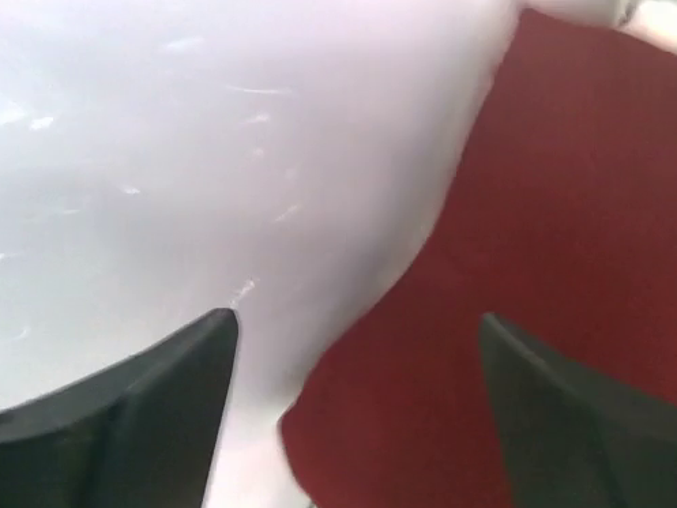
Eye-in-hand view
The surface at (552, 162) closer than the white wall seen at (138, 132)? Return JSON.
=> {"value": false}
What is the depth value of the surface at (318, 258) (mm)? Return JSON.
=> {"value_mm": 212}
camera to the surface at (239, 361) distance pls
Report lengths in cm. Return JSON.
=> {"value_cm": 20.9}
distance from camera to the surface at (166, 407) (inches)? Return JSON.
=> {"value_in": 4.0}
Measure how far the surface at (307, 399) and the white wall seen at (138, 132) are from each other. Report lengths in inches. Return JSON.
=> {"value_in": 5.9}
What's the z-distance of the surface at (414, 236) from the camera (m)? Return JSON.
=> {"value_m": 0.248}
